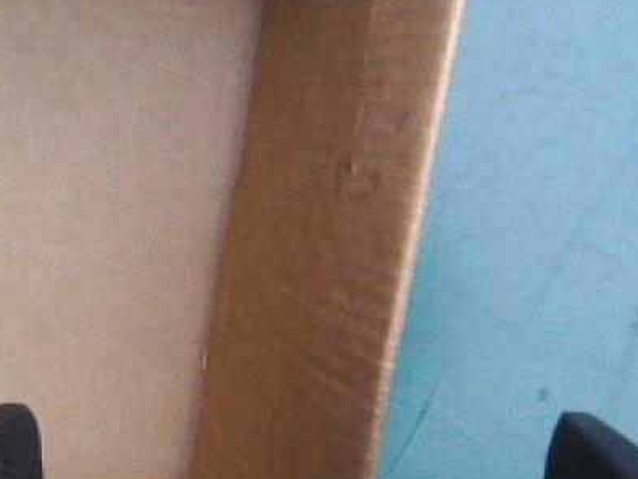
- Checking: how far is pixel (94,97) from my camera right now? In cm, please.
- 23.7 centimeters
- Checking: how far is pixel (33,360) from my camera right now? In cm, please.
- 24.3 centimeters
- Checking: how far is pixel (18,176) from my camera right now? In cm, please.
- 23.9 centimeters
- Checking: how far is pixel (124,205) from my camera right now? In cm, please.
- 24.0 centimeters
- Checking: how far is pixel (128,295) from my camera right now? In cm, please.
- 24.2 centimeters
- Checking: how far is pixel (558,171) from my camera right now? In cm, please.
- 24.6 centimeters
